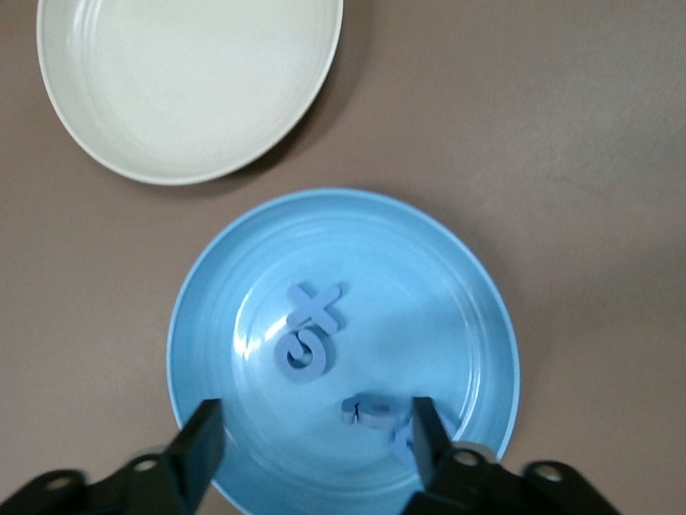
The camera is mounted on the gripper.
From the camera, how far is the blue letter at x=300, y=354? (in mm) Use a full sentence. The distance between the camera and the blue letter at x=300, y=354 comes out to 243 millimeters.
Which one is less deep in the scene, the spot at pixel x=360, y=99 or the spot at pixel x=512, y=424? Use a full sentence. Of the spot at pixel x=360, y=99 and the spot at pixel x=512, y=424, the one in front from the camera's view is the spot at pixel x=512, y=424.
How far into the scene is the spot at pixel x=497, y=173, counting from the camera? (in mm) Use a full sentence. The spot at pixel x=497, y=173 is at a depth of 232 millimeters.
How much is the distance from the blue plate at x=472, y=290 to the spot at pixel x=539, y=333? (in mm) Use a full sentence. In the real scene, the blue plate at x=472, y=290 and the spot at pixel x=539, y=333 are separated by 49 millimeters, point to point.
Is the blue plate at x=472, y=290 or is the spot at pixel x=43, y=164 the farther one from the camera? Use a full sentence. In this photo, of the blue plate at x=472, y=290 and the spot at pixel x=43, y=164, the more distant one is the spot at pixel x=43, y=164.
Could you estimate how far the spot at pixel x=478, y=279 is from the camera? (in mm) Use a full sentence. The range from the camera to the spot at pixel x=478, y=279 is 212 millimeters.
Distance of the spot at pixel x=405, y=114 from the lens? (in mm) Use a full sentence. Seen from the camera, the spot at pixel x=405, y=114 lies at a depth of 242 millimeters.
